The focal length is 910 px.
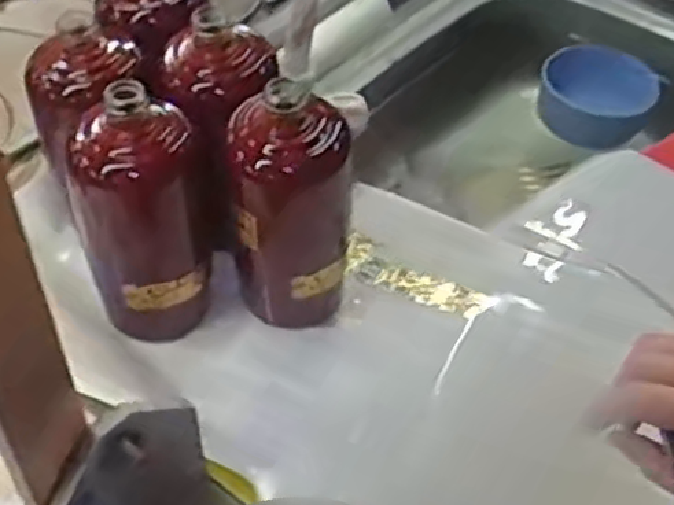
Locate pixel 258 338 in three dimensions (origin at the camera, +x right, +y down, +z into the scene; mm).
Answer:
(-56, 61, 647)

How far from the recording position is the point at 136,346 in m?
0.64

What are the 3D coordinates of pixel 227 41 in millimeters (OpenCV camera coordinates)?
(-72, -137, 592)

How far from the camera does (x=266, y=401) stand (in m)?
0.62

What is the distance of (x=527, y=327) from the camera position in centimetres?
64.8

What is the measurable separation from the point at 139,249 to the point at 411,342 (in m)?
0.20

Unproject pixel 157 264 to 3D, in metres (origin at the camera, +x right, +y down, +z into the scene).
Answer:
(-0.121, 0.008, 0.610)

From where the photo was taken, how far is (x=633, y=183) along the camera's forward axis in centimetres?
78.9

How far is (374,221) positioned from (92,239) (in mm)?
232

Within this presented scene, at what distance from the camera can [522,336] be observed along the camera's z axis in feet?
2.10

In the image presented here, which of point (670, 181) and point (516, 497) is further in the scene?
point (670, 181)

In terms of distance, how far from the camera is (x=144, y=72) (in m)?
0.62

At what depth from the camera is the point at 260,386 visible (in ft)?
2.05

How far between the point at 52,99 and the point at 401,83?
0.53m

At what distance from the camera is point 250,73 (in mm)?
611

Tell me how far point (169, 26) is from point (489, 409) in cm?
35.5

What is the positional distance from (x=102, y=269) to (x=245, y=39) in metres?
0.18

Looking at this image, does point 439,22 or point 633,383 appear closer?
point 633,383

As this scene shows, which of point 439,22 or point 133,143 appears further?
point 439,22

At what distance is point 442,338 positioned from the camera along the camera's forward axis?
65.9 cm

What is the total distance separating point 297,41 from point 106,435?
0.38 meters

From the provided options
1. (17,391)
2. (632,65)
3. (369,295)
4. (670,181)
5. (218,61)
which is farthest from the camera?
(632,65)

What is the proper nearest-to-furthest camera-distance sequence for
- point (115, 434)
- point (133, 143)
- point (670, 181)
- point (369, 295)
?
point (115, 434), point (133, 143), point (369, 295), point (670, 181)
